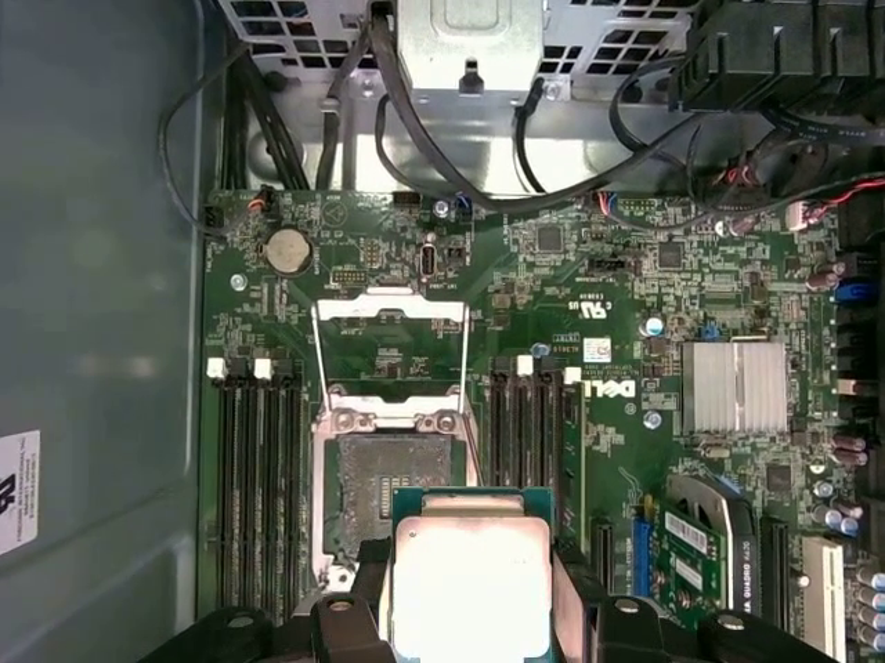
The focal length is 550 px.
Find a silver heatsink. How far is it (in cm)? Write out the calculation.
Position in the image: (733, 380)
Edges: (683, 387), (786, 387)
Span in the image = 786 - 683 = 103 px
Actual span: about 4.5 cm
Distance from the camera = focal length * actual span / span in the image = 550 * 4.5 / 103 = 24.0 cm
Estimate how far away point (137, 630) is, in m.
0.21
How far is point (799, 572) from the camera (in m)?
0.25
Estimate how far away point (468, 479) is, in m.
0.25
